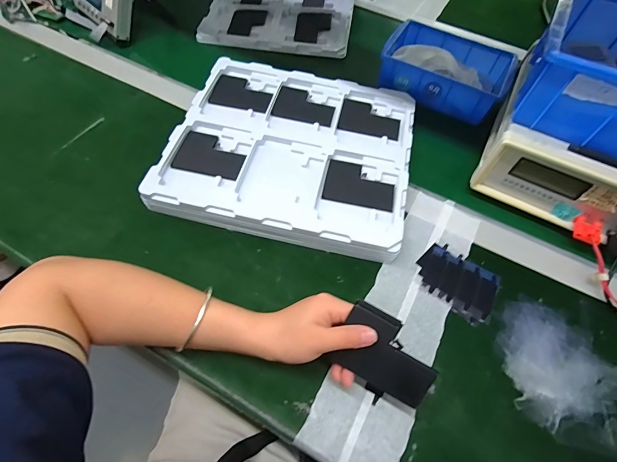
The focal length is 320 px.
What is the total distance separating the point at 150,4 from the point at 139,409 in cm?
72.1

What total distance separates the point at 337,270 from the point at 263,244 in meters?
0.097

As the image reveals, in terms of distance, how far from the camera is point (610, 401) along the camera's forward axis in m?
0.326

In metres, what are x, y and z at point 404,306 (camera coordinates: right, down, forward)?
(0.111, 0.087, 0.373)

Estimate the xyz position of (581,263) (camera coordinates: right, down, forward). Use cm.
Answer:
(33.1, 3.9, 39.3)

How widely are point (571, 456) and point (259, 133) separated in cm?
48.7

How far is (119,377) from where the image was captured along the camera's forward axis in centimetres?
53.2

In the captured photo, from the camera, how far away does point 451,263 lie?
402 millimetres

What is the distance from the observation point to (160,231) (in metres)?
0.403

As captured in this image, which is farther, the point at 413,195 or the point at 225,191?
the point at 413,195

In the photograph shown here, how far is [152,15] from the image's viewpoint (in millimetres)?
614

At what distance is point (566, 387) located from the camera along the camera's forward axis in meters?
0.332

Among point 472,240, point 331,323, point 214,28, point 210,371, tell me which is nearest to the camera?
point 331,323

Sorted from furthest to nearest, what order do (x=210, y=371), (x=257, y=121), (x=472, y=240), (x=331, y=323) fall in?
(x=257, y=121)
(x=472, y=240)
(x=210, y=371)
(x=331, y=323)

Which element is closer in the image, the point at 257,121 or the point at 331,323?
the point at 331,323

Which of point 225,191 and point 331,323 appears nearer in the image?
point 331,323

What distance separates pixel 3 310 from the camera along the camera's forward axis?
25.7 centimetres

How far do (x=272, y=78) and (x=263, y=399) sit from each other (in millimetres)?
453

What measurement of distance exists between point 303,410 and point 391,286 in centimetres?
16.4

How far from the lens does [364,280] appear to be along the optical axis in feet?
1.262

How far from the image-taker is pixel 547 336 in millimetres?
360

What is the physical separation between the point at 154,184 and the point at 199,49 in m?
0.416

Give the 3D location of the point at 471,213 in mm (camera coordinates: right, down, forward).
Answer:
(221, -24, 440)
